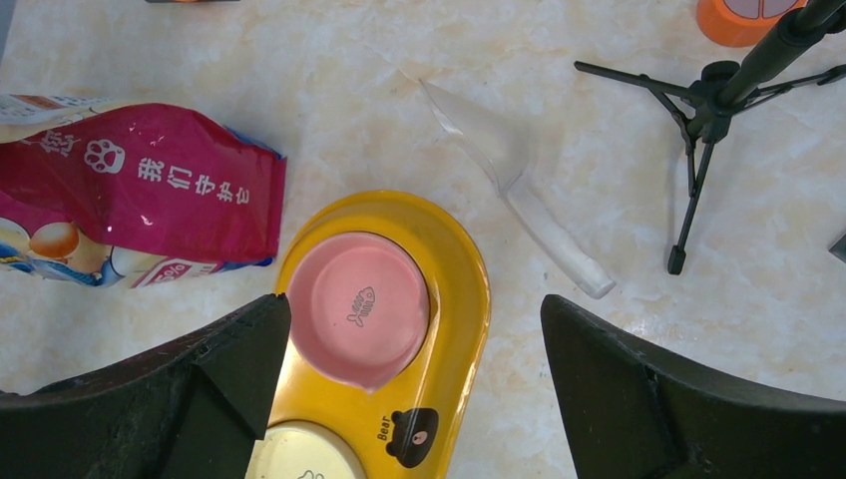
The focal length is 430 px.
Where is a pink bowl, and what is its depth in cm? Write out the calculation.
Pixel: (356, 286)
Opposite edges: (306, 360), (409, 256)
Apparent size = √((409 - 306)² + (360 - 256)²) = 146 px
True size ≈ 12.8 cm
Distance from the camera = focal length × true size / apparent size = 430 × 12.8 / 146 = 37.7 cm
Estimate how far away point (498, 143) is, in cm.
38.6
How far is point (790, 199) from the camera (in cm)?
32.5
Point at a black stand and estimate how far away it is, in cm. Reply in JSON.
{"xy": [723, 94], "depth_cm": 26.5}
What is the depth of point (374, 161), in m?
0.415
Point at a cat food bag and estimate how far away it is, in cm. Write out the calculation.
Pixel: (142, 192)
Opposite edges: (136, 286), (144, 104)
Apparent size = √((144 - 136)² + (286 - 104)²) = 182 px
True size ≈ 13.6 cm
Distance from the camera = focal length × true size / apparent size = 430 × 13.6 / 182 = 32.1 cm
